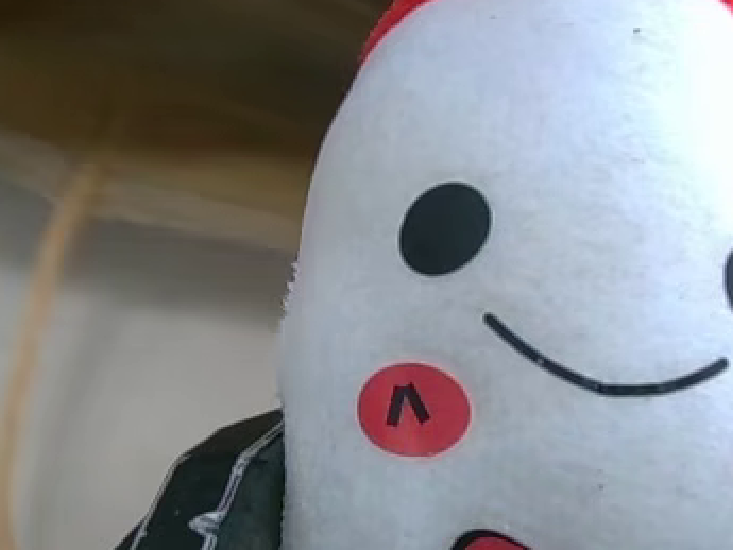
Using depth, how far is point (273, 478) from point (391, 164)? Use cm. Approximately 3.3 centimeters.
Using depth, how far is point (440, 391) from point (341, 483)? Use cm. Approximately 1.2 centimeters.
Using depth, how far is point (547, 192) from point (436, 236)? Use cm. Approximately 1.1 centimeters.
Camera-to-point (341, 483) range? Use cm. Looks like 7.6 centimeters.
